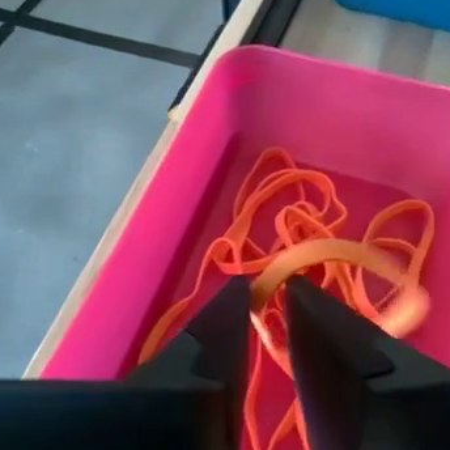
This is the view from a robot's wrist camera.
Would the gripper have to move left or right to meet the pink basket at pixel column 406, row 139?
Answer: right
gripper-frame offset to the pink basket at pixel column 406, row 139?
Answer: right: 7.3 centimetres, up: 2.4 centimetres, forward: 10.8 centimetres
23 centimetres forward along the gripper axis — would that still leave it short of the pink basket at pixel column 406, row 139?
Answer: no
